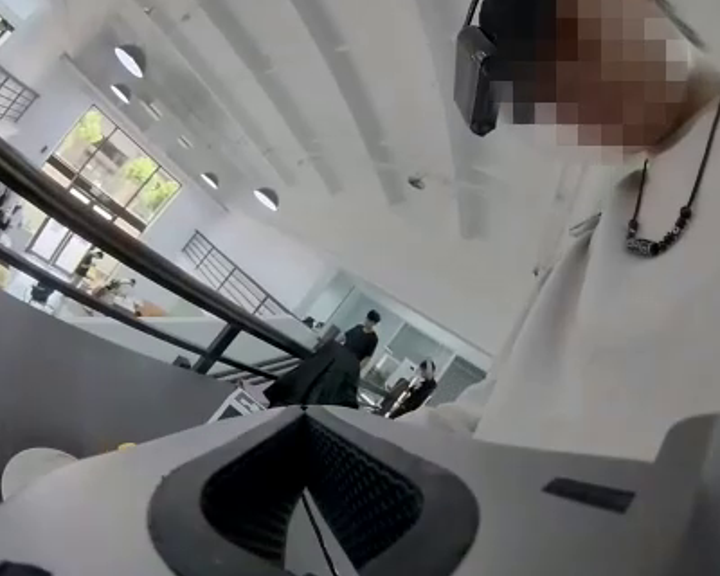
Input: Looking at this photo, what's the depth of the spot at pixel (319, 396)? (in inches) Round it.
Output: 51 in
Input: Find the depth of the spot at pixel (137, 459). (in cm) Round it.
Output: 5 cm
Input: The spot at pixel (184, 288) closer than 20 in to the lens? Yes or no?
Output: No
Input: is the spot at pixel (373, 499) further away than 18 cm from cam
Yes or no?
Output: No
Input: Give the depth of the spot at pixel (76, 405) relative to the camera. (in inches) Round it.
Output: 12 in
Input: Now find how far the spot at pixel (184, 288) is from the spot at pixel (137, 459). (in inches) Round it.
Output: 32 in
